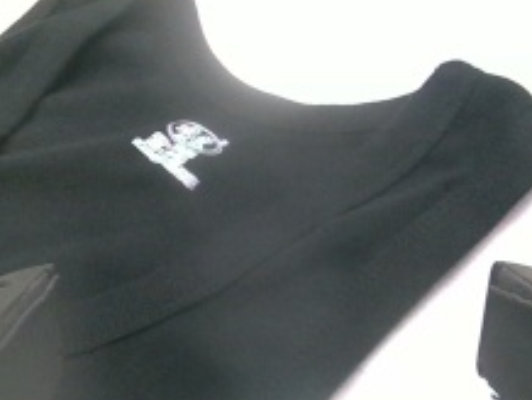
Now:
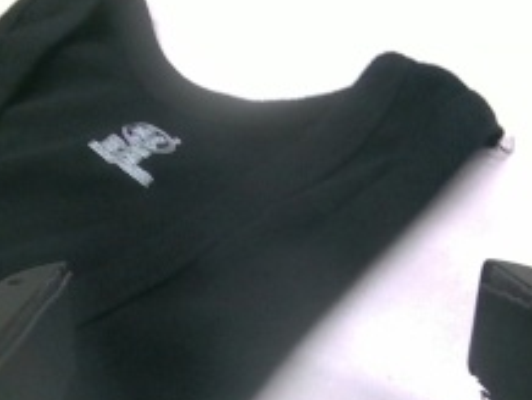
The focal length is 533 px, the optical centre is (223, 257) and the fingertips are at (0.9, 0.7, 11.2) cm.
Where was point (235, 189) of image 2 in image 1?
[287, 198]
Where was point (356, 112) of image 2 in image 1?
[417, 123]
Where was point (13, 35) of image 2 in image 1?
[53, 19]
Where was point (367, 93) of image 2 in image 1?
[430, 103]
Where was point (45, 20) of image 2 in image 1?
[86, 5]
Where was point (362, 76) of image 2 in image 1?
[425, 85]
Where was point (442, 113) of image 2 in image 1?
[511, 130]
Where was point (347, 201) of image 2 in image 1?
[407, 218]
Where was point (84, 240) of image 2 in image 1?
[126, 244]
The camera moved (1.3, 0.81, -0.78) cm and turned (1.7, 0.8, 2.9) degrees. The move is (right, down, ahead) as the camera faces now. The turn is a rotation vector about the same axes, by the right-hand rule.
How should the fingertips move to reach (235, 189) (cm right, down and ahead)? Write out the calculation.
Same point in image 1: (287, 198)
Lens distortion: small
Corrected for the turn = (287, 198) rotated by (-1.7, -0.8, -2.9) degrees = (277, 211)
Parallax in x = 277 - 235 = 42 px
Pixels from centre = 277 - 223 = 54 px
Depth = (focal length * move right - pixels from centre * move ahead) / parallax = (533 * 1.3 - 54 * (-0.78)) / 42 = (692.9 - (-42.12)) / 42 = 735.02 / 42 = 17.5 cm
Right of the camera = (x - centre x) * depth / focal length = (235 - 223) * 17.5 / 533 = 0.4 cm
Down from the camera = (y - centre y) * depth / focal length = (189 - 257) * 17.5 / 533 = -2.2 cm
From the fingertips = (right, down, depth) - fingertips = (0.4, -2.2, 17.5) - (0.9, 0.7, 11.2) = (-0.5, -2.9, 6.3) cm
Is that point where the fingertips would close? no
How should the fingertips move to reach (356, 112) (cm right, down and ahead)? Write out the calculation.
Same point in image 1: (417, 123)
Lens distortion: small
Corrected for the turn = (417, 123) rotated by (-1.7, -0.8, -2.9) degrees = (401, 131)
Parallax in x = 401 - 356 = 45 px
Pixels from centre = 401 - 223 = 178 px
Depth = (focal length * move right - pixels from centre * move ahead) / parallax = (533 * 1.3 - 178 * (-0.78)) / 45 = (692.9 - (-138.84)) / 45 = 831.74 / 45 = 18.5 cm
Right of the camera = (x - centre x) * depth / focal length = (356 - 223) * 18.5 / 533 = 4.6 cm
Down from the camera = (y - centre y) * depth / focal length = (112 - 257) * 18.5 / 533 = -5.0 cm
From the fingertips = (right, down, depth) - fingertips = (4.6, -5.0, 18.5) - (0.9, 0.7, 11.2) = (3.7, -5.7, 7.3) cm
Is that point where the fingertips would close? no
